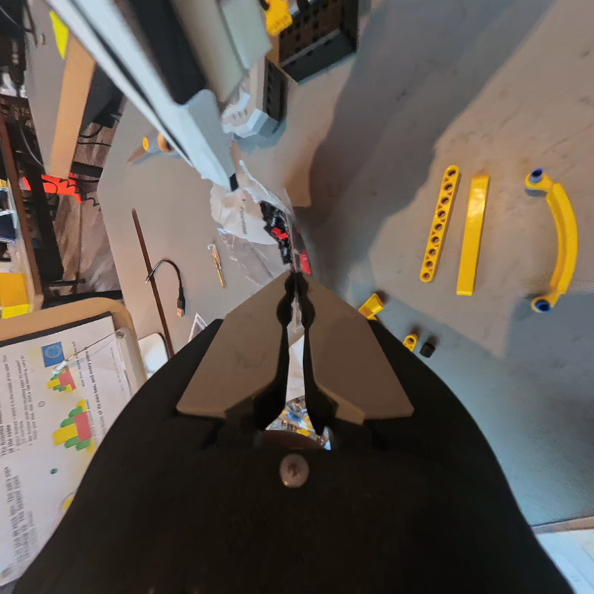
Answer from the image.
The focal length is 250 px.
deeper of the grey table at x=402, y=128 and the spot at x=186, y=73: The grey table at x=402, y=128.
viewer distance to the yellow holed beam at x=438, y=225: 16.5 cm.
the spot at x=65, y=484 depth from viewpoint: 31.9 cm.
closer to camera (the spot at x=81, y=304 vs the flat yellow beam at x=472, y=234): The flat yellow beam at x=472, y=234.
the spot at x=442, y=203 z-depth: 16.2 cm.
